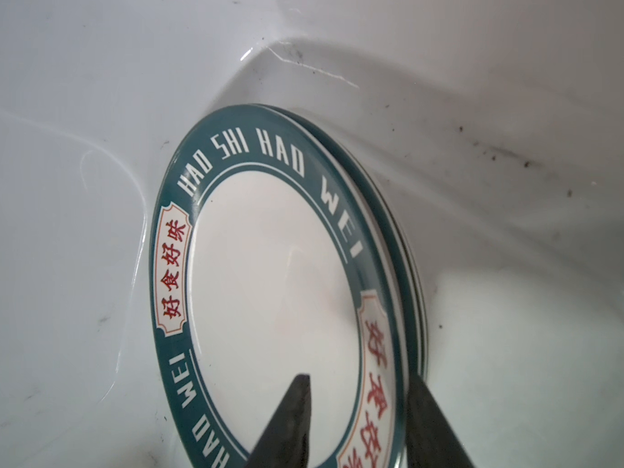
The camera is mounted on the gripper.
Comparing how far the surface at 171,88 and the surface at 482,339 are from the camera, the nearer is the surface at 482,339.
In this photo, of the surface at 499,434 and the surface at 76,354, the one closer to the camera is the surface at 499,434.
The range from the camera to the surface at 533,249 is 10 centimeters.
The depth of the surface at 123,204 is 20 centimeters.
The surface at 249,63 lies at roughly 16 centimeters from the camera.
